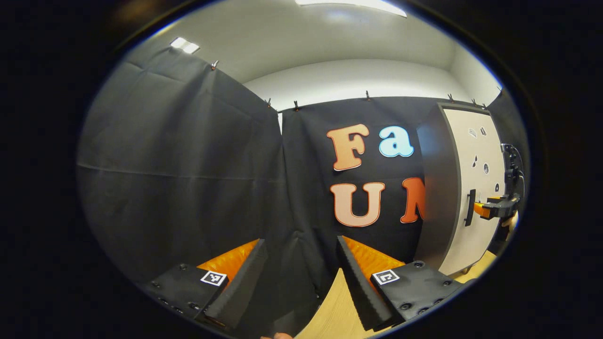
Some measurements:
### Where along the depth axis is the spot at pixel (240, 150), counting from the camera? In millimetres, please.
667 mm

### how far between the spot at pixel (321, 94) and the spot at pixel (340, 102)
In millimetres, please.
534 mm

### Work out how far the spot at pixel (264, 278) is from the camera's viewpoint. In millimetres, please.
583 mm

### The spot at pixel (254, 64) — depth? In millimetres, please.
1614 mm

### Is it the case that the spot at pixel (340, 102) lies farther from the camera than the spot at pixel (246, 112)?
yes

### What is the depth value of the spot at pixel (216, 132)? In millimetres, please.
529 mm

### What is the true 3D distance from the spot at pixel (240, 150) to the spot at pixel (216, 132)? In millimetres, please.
167 mm

